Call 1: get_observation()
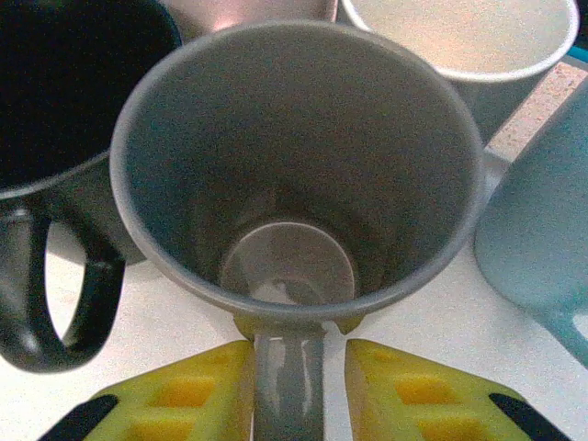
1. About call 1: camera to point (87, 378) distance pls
approx. 0.157 m
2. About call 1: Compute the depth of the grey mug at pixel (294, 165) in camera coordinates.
approx. 0.129 m
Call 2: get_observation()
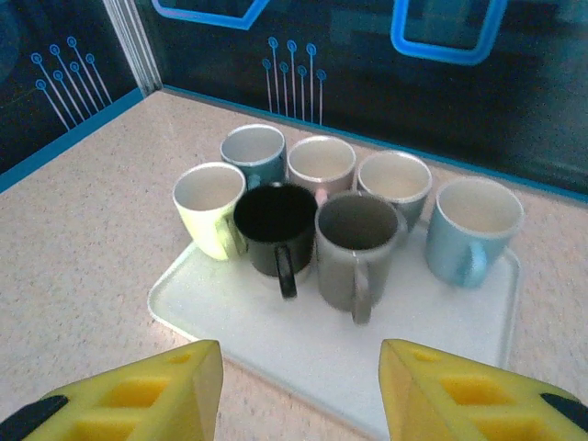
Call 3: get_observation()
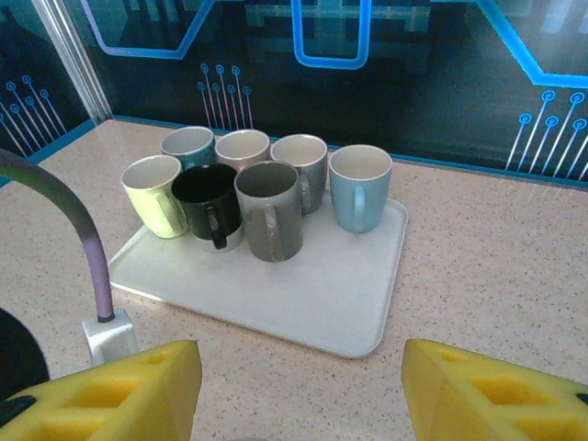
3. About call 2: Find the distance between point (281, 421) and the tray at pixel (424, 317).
approx. 0.184 m
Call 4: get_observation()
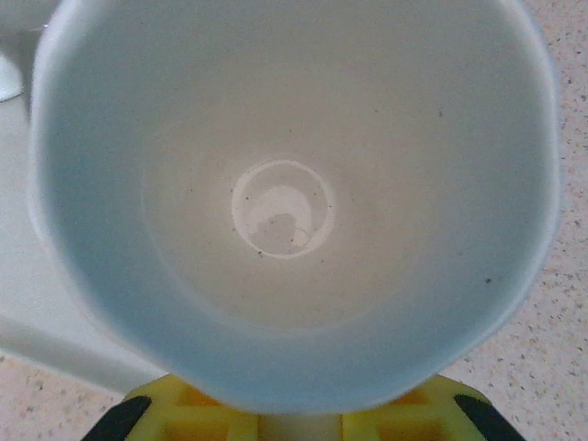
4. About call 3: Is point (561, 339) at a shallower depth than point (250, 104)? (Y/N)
Y
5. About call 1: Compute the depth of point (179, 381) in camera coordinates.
approx. 0.070 m
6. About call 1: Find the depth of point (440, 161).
approx. 0.087 m
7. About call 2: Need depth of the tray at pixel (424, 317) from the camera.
approx. 0.392 m
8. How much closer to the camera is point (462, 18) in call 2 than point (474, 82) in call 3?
0.110 m
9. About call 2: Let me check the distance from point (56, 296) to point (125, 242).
approx. 0.104 m
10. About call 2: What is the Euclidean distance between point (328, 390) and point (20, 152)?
approx. 0.677 m
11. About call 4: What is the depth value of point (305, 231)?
approx. 0.151 m
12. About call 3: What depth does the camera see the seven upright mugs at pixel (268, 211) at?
approx. 0.415 m
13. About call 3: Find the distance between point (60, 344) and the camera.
approx. 0.425 m
